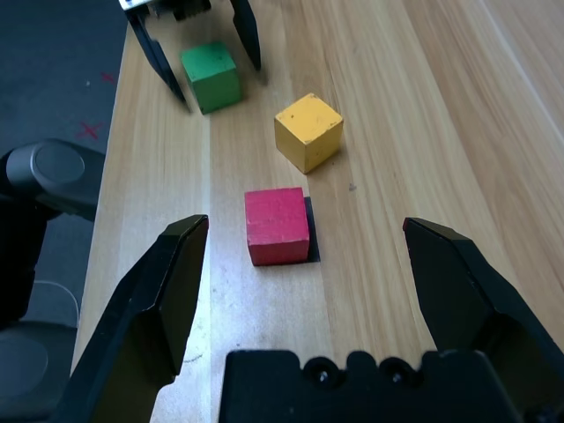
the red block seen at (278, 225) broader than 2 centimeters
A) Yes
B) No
A

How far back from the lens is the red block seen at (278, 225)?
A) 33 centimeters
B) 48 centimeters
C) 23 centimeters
C

